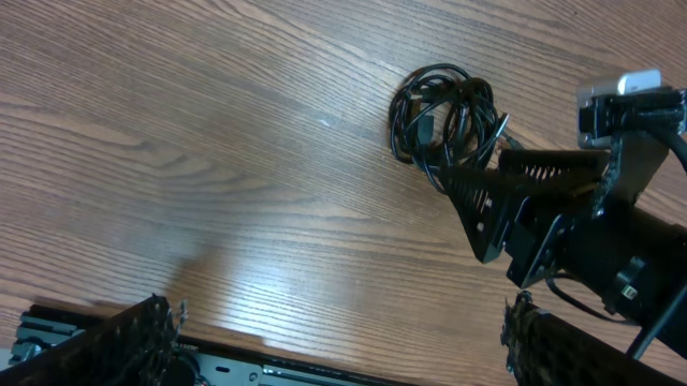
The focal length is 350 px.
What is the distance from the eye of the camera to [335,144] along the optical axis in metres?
0.38

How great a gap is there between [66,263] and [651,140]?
1.645ft

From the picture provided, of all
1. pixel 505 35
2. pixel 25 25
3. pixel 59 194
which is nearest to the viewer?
pixel 25 25

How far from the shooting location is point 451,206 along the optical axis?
1.386ft

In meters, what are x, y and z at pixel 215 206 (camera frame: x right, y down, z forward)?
(-0.139, 0.014, 0.374)

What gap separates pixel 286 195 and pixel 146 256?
164mm

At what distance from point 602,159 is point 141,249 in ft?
1.39

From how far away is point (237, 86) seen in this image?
349mm

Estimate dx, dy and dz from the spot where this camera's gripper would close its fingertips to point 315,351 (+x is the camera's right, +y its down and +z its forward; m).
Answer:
(-0.036, 0.166, 0.344)

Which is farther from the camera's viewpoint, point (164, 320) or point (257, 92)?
point (257, 92)

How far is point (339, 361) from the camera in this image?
0.45 metres

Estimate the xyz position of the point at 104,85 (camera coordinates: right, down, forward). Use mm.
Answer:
(-228, -103, 328)

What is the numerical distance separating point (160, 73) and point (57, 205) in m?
0.17

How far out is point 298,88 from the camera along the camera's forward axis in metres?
0.36

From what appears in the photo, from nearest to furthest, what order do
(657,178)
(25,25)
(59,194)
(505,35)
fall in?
(25,25), (59,194), (505,35), (657,178)

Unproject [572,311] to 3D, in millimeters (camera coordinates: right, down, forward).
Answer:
(327, 169, 495)

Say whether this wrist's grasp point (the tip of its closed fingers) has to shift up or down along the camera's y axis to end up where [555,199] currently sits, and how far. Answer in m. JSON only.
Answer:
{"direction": "up", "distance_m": 0.030}

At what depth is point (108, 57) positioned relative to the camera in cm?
32.3

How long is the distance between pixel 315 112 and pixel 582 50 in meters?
0.32

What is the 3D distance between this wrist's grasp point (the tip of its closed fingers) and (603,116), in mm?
182

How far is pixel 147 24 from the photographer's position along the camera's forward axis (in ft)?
1.06

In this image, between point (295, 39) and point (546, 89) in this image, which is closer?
point (295, 39)

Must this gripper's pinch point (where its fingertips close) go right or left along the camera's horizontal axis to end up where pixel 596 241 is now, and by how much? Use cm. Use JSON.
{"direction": "right", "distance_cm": 14.8}

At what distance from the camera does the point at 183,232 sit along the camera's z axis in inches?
14.74

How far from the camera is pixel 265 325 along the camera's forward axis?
16.48 inches

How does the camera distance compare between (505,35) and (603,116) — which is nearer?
(603,116)

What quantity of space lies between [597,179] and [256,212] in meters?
0.31
